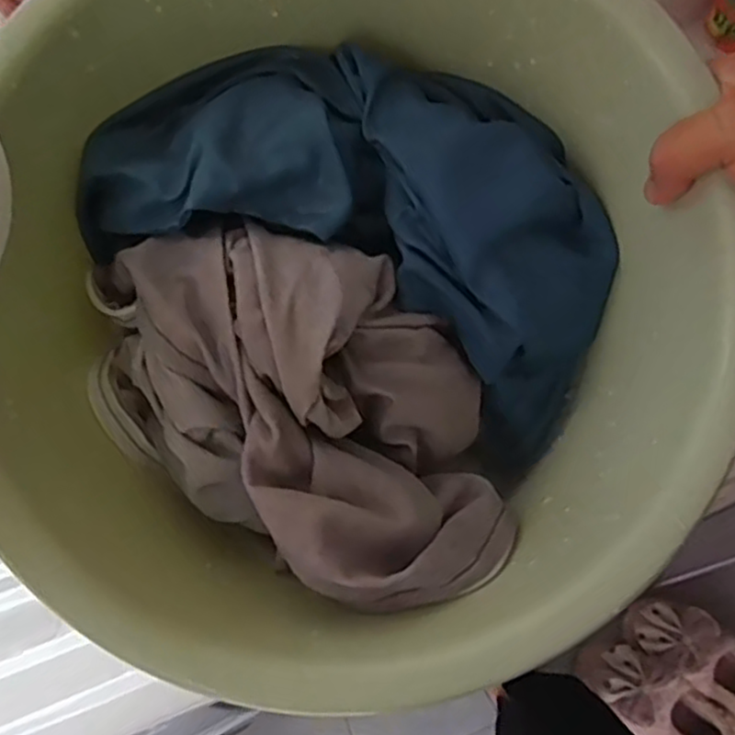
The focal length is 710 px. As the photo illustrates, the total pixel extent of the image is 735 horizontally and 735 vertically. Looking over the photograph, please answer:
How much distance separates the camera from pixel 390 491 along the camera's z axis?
31.0cm

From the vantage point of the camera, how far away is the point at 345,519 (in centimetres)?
29.5

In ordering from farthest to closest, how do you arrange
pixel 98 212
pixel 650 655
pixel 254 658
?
1. pixel 650 655
2. pixel 98 212
3. pixel 254 658

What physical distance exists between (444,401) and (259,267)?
4.28 inches

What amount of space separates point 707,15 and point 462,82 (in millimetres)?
293

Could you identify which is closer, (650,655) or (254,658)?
(254,658)

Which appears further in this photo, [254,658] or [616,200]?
[616,200]

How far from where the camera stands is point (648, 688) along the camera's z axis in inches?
44.84

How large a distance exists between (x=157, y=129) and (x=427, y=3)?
15.3 cm

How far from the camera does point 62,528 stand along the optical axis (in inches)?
11.26

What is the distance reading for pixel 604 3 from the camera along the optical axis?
30.4 cm

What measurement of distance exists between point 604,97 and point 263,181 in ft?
0.548

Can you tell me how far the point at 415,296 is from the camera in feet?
1.165

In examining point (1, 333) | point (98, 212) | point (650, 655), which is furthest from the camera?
point (650, 655)

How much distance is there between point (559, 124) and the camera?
14.58 inches

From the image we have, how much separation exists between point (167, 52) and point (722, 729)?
124.3cm

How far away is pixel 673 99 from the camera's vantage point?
304 mm

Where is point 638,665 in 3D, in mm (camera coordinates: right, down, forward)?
(436, 478, 1165)

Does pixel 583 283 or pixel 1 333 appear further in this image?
pixel 583 283

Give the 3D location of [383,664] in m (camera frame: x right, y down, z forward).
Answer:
(0.006, 0.117, 0.283)

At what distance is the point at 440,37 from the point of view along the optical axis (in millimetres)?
371

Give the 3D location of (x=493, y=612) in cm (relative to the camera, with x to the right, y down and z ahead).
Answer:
(5.1, 9.9, 29.2)

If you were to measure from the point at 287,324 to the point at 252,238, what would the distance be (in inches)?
2.11
